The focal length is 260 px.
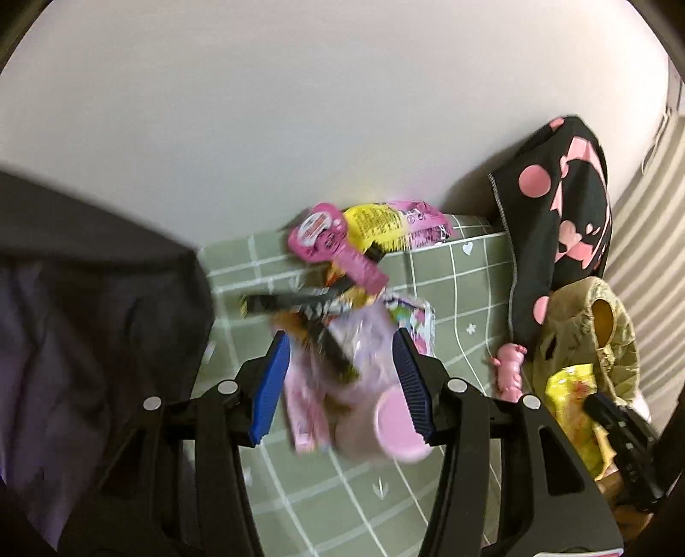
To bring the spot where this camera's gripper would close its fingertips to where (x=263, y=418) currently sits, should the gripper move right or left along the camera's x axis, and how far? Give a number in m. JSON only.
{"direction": "left", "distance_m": 0.024}

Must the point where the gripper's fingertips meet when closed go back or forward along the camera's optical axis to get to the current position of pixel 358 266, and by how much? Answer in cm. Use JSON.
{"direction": "forward", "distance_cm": 7.8}

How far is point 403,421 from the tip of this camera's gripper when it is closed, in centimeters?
6.7

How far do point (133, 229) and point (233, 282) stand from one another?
0.338 feet

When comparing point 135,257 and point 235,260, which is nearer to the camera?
point 135,257

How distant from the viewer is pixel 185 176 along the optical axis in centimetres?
15.7

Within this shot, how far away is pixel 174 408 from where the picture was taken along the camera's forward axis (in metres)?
0.07

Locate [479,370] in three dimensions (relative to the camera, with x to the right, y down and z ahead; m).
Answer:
(0.164, 0.112, 0.263)

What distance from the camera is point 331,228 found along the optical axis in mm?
220

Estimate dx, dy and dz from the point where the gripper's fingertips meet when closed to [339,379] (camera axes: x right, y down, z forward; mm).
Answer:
(0, 42, 54)

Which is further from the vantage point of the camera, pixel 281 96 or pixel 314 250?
pixel 314 250

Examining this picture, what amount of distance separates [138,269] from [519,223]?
368 mm

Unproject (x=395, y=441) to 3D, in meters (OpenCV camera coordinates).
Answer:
(0.033, 0.096, 0.129)

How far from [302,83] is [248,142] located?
0.184 ft

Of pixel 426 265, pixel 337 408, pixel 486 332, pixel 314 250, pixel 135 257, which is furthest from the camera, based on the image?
pixel 486 332

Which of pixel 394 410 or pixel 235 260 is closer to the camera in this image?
pixel 394 410

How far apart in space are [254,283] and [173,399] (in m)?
0.12

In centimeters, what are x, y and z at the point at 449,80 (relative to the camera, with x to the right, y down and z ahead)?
(9.5, -16.6, 16.5)

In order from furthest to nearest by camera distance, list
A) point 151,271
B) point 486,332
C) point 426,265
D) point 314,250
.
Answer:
point 486,332 → point 426,265 → point 314,250 → point 151,271

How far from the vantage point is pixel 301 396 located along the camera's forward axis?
18.4 centimetres

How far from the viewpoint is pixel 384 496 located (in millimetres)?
151

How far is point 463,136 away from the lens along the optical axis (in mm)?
224

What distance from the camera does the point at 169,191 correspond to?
15.9 centimetres

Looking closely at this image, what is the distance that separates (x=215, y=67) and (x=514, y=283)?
33.6 cm

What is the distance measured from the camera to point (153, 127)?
11.7cm

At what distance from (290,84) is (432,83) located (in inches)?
4.60

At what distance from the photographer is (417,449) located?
129 millimetres
